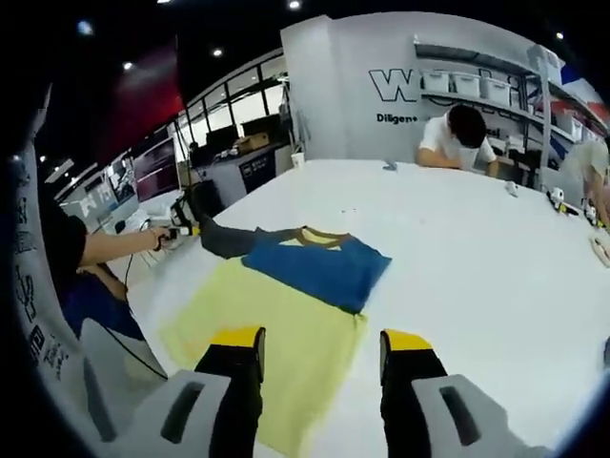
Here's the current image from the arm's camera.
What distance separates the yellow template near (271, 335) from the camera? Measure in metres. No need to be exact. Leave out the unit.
0.29
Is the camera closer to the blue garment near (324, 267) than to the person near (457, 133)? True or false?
true
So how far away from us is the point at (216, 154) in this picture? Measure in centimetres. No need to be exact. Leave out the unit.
246
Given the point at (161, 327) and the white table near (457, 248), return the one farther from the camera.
white table near (457, 248)
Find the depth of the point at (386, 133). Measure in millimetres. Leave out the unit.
2284
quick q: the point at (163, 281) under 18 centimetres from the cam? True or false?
false
